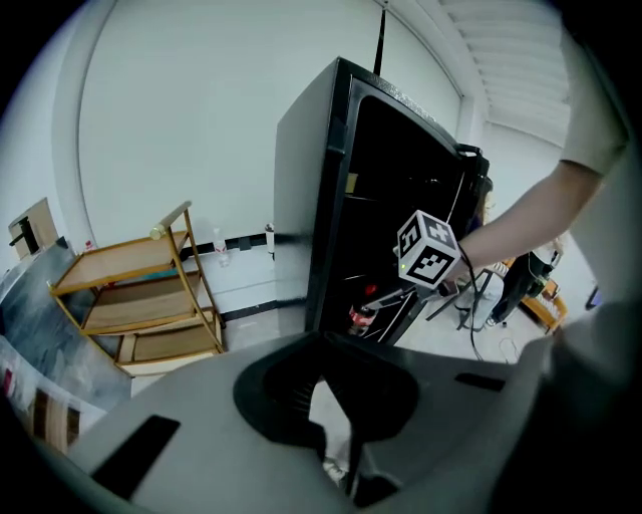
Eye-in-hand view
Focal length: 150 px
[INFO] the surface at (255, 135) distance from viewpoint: 24.9 inches.
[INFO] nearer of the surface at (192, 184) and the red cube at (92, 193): Can't see any red cube.
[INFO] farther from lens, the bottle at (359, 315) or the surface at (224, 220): The surface at (224, 220).
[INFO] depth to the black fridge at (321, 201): 7.2 inches.
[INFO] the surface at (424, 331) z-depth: 40.4 inches.
